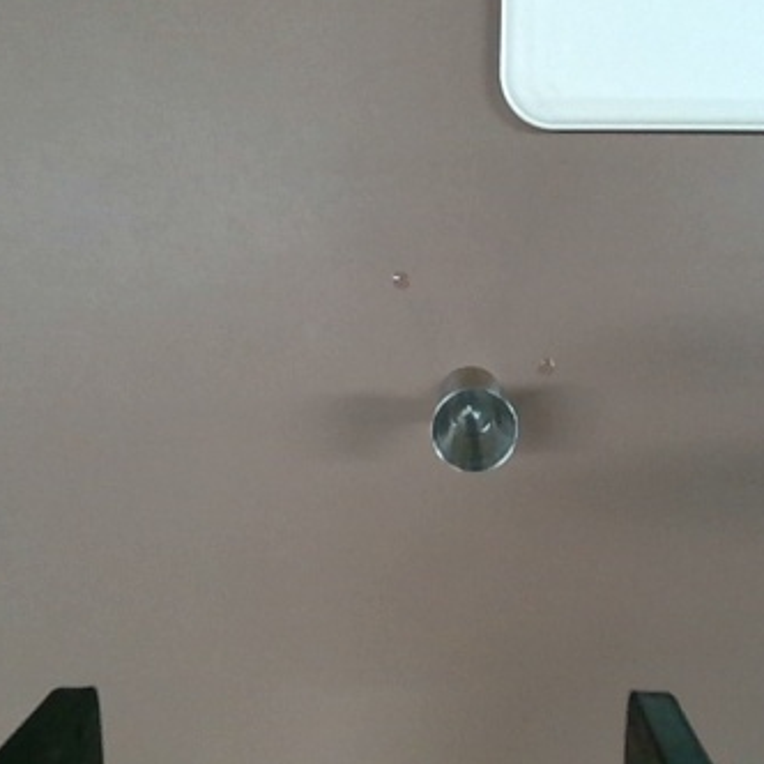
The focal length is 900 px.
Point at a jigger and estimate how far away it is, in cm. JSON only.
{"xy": [475, 424], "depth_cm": 50.2}
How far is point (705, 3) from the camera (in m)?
0.553
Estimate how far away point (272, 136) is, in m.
0.573
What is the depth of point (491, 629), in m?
0.627
